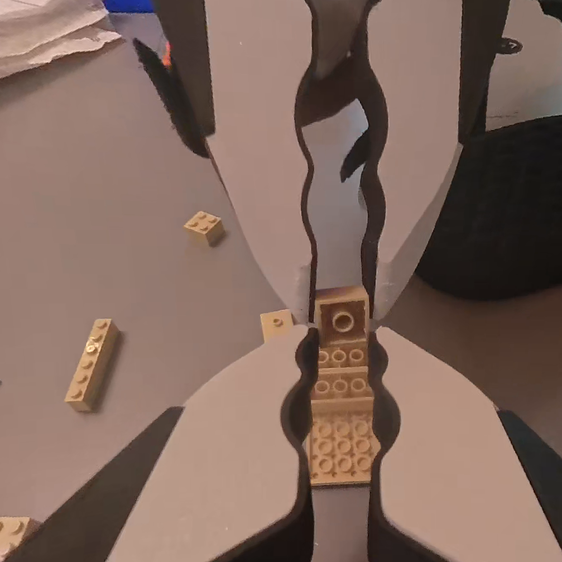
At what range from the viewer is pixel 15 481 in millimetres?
198

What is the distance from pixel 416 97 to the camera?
0.131m

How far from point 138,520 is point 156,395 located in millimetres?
157

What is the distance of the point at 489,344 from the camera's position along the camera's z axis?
21.2 centimetres

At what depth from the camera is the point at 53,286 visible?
11.11 inches

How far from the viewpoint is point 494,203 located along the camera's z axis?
25.7 cm

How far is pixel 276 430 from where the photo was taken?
0.085 metres

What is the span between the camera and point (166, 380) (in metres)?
0.224

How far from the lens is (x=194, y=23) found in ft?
0.422

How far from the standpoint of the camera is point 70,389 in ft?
0.709

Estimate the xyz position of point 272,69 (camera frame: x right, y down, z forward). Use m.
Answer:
(-0.001, -0.052, 0.129)

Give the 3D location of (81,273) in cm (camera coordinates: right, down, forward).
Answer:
(-11.3, 0.0, 28.7)

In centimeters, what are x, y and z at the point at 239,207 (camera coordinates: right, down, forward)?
(-1.0, -1.8, 13.1)
